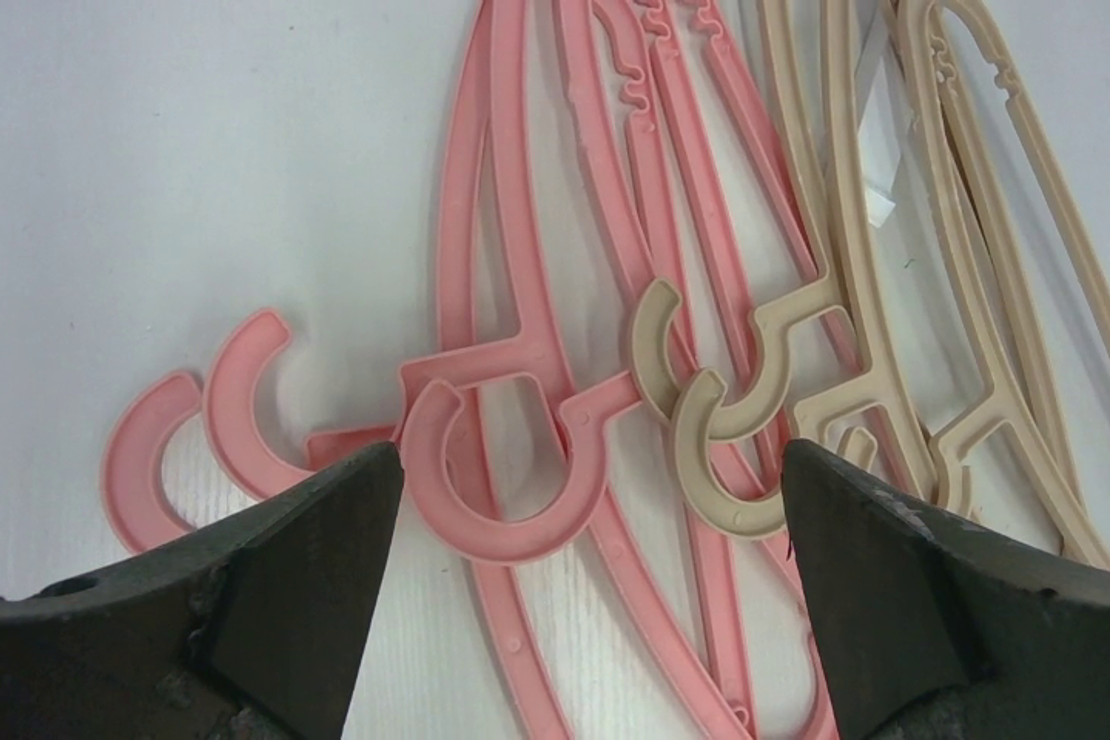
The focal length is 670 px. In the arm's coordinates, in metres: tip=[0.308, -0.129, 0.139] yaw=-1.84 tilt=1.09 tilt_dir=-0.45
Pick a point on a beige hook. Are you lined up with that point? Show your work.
Beige hook: at (998, 415)
Spot straight below the gripper: (489, 472)
Offset right in the image ≈ 0.250 m
Offset up in the image ≈ 0.029 m
Image right, in the arm's axes = (cos(yaw), sin(yaw)) = (cos(-1.84), sin(-1.84)) = (-0.266, -0.964)
Image up, in the arm's axes = (-sin(yaw), cos(yaw)) = (0.964, -0.266)
Move = offset right × image right + offset up × image up = 0.250 × (-0.266, -0.964) + 0.029 × (0.964, -0.266) = (-0.039, -0.249) m
New position = tip + move = (0.308, -0.129) + (-0.039, -0.249) = (0.269, -0.378) m
Distance to move = √((-0.039)² + (-0.249)²) = 0.252 m
Lined up (within 0.02 m)? 0.252 ≥ 0.02, so no
